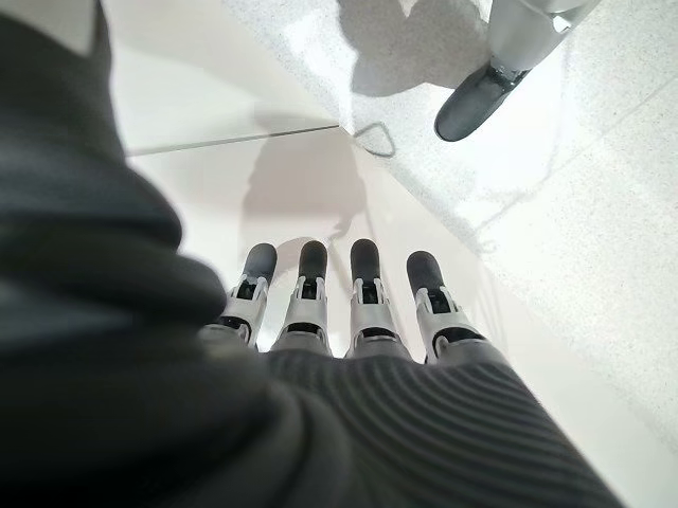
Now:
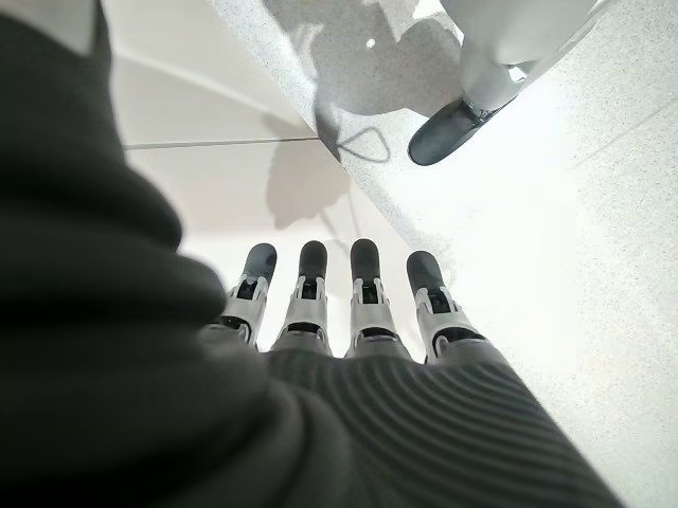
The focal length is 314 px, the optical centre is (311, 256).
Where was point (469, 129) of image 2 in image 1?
[500, 95]
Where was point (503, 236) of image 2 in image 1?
[545, 206]
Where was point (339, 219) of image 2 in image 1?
[374, 206]
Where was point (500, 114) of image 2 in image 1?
[528, 78]
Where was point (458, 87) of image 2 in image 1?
[482, 53]
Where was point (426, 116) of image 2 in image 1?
[450, 88]
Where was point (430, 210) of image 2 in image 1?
[463, 187]
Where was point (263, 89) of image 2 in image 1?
[280, 82]
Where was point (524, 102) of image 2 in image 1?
[556, 60]
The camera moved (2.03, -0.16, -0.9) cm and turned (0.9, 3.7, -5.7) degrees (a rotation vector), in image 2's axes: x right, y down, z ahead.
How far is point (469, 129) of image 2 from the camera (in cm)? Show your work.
Same point in image 1: (500, 95)
Lens distortion: small
Without the rotation = (500, 95) rotated by (-0.9, -3.7, 5.7) degrees = (486, 125)
Disparity in x = 486 - 469 = 17 px
Pixels from centre = 486 - 311 = 175 px
Depth = (focal length * move right - pixels from centre * move ahead) / disparity = (314 * 2.03 - 175 * (-0.9)) / 17 = (637.42 - (-157.5)) / 17 = 794.92 / 17 = 46.8 cm
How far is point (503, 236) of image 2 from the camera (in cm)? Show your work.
Same point in image 1: (545, 206)
Lens distortion: small
Without the rotation = (545, 206) rotated by (-0.9, -3.7, 5.7) degrees = (518, 235)
Disparity in x = 518 - 503 = 15 px
Pixels from centre = 518 - 311 = 207 px
Depth = (focal length * move right - pixels from centre * move ahead) / disparity = (314 * 2.03 - 207 * (-0.9)) / 15 = (637.42 - (-186.3)) / 15 = 823.72 / 15 = 54.9 cm
